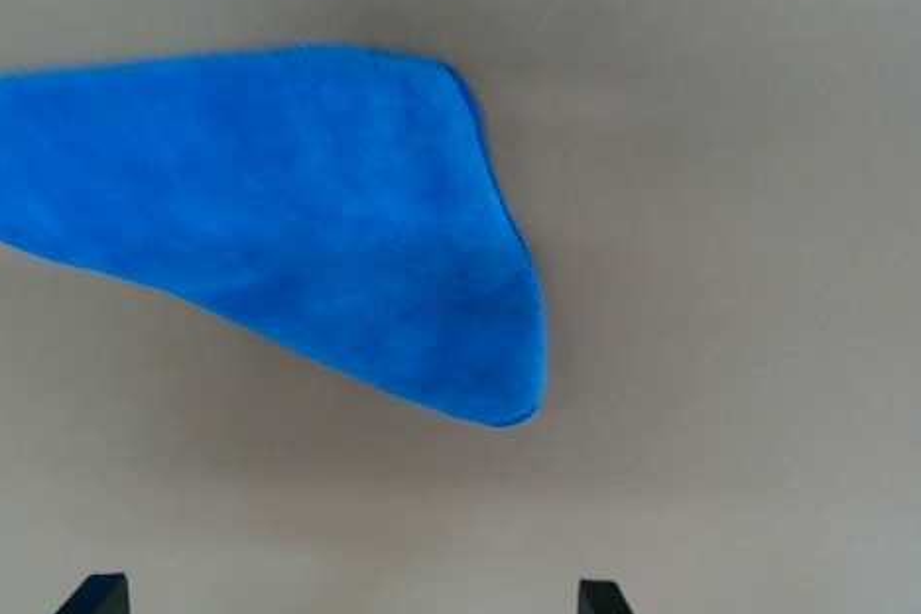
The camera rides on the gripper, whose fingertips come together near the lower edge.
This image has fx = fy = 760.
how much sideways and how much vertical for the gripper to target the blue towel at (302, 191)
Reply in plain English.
Needs 0.032 m left and 0.093 m up to point at the blue towel.
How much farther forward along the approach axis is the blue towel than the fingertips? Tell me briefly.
About 0.159 m along the axis.
